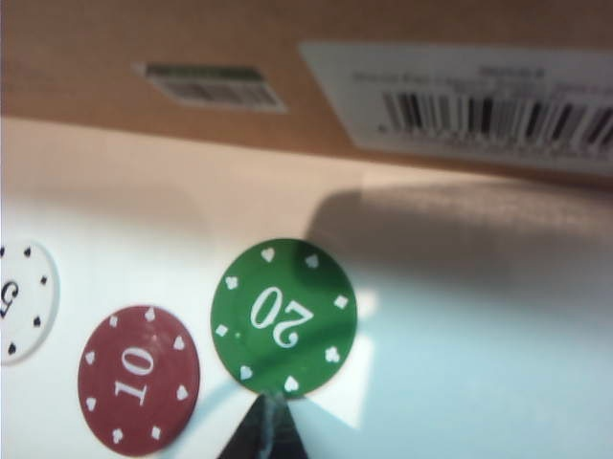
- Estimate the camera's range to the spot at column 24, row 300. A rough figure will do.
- About 14 centimeters
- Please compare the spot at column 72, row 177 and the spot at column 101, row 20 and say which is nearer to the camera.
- The spot at column 101, row 20
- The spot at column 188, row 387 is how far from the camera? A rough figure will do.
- About 11 centimeters
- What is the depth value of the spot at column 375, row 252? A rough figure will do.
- About 10 centimeters
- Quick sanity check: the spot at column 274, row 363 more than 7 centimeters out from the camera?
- Yes
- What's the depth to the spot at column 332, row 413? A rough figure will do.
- About 10 centimeters
